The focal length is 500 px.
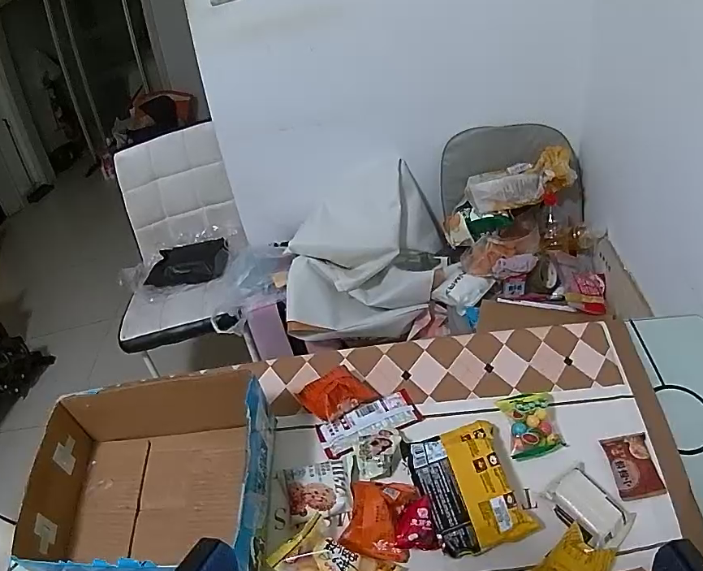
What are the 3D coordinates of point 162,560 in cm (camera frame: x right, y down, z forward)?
(-24.8, 31.6, 51.8)

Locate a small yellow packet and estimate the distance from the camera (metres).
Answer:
(574,568), 0.401 metres

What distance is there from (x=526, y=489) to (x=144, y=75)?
14.141 feet

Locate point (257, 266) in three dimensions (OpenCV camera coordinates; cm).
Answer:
(-24.6, -5.7, 130.6)

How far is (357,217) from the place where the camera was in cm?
130.1

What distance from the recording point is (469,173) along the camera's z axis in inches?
50.22

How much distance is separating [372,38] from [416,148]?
0.33m

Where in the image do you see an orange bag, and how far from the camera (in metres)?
(375,511), 0.495 metres

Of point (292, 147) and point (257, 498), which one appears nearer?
point (257, 498)

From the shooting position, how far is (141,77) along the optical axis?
148.44 inches

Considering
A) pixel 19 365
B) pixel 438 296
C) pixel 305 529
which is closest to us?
pixel 305 529

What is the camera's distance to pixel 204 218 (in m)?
1.59

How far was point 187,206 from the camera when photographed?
61.59 inches

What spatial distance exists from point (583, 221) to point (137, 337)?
1.26 metres

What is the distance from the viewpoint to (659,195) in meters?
0.84

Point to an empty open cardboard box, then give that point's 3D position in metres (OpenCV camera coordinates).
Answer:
[156, 474], at (-0.278, 0.241, 0.618)

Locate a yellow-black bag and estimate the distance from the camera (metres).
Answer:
(476,486), 0.496 metres

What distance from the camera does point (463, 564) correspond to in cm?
46.3

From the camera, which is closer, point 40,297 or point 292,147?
point 292,147

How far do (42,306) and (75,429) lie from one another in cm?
223.2

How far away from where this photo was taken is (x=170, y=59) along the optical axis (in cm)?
353.3

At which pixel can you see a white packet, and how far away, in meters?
(590, 503), 0.461 meters
